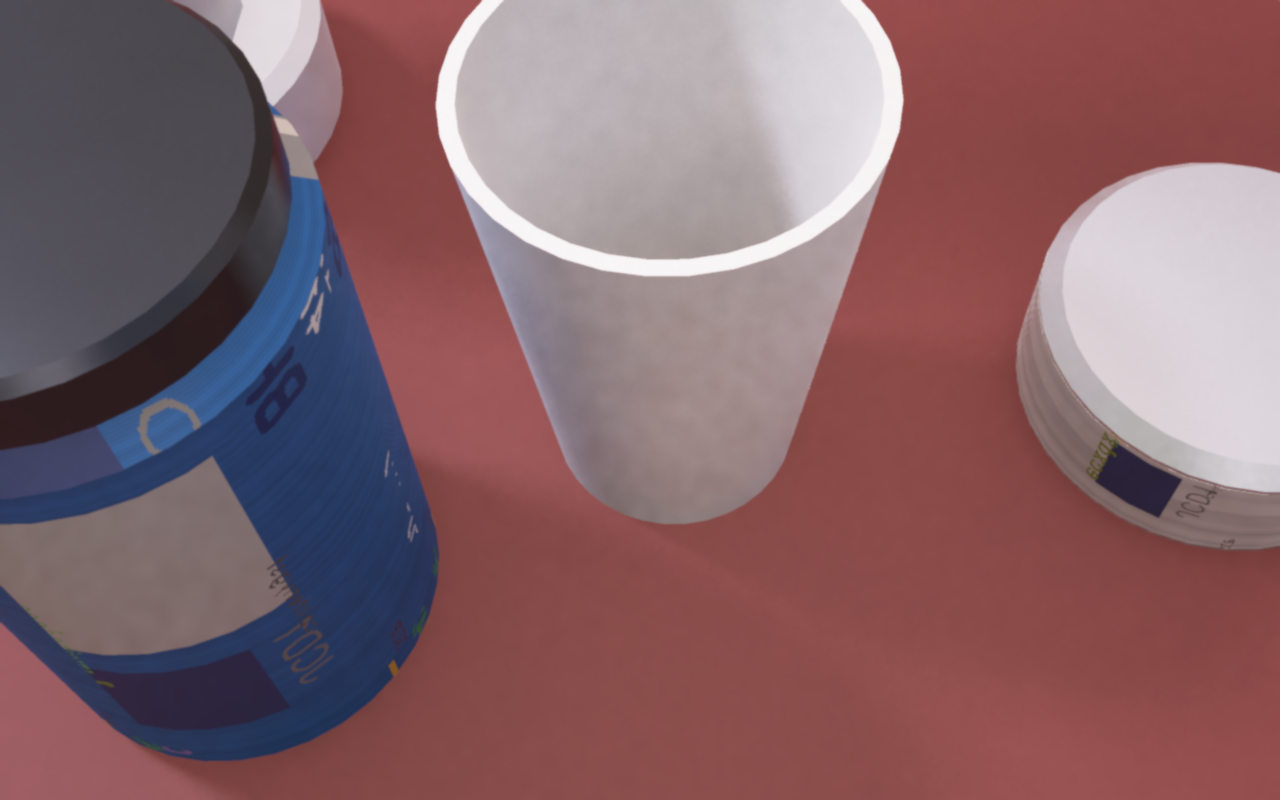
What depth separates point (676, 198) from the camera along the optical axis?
0.31 m

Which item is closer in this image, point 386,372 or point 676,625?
point 676,625

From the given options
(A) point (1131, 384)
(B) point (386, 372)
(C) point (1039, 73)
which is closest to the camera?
(A) point (1131, 384)

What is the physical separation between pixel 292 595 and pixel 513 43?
0.11m

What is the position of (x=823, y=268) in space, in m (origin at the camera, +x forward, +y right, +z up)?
(0.241, 0.030, 0.022)

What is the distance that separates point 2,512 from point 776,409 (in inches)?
5.67

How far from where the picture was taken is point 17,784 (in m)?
0.30

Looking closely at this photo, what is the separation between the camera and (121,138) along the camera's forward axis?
0.655 ft

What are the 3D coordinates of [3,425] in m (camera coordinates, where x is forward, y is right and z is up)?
(0.185, -0.081, -0.003)

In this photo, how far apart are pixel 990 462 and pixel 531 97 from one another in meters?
0.13

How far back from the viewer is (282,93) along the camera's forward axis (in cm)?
35.1

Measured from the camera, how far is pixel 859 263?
0.36 m

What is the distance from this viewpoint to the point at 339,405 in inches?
9.07

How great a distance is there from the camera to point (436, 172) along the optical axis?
1.239ft

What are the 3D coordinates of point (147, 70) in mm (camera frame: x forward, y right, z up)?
(206, -70, 47)

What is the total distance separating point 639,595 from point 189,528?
12.2 centimetres

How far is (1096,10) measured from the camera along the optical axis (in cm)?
40.1

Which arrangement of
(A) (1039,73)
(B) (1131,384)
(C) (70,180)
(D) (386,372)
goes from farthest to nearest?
(A) (1039,73)
(D) (386,372)
(B) (1131,384)
(C) (70,180)

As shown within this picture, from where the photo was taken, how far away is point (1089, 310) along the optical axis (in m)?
0.31

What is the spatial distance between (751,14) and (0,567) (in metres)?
0.16

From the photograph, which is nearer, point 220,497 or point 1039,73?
point 220,497

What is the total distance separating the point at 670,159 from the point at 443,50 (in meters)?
0.12

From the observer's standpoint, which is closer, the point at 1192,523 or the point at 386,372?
the point at 1192,523
